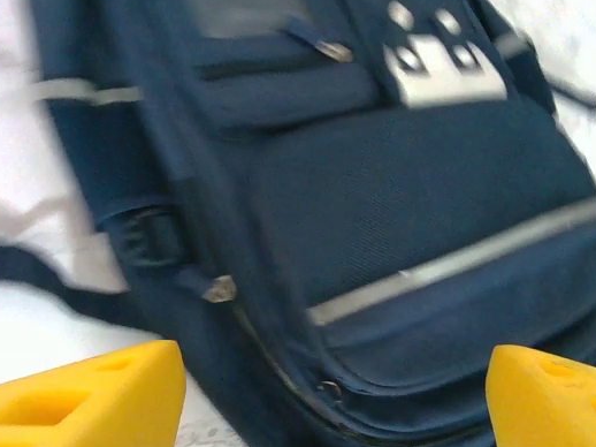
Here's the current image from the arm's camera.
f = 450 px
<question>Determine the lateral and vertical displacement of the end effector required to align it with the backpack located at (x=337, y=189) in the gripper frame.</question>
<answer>left 0.1 centimeters, down 3.1 centimeters</answer>
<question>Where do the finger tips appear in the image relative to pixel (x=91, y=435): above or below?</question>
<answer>above</answer>
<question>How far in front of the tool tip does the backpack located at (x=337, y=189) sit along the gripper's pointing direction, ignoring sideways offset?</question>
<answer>15.7 centimeters</answer>
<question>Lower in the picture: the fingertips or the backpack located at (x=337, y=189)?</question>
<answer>the fingertips</answer>
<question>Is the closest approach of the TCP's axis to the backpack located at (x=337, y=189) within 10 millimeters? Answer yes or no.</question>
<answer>no</answer>
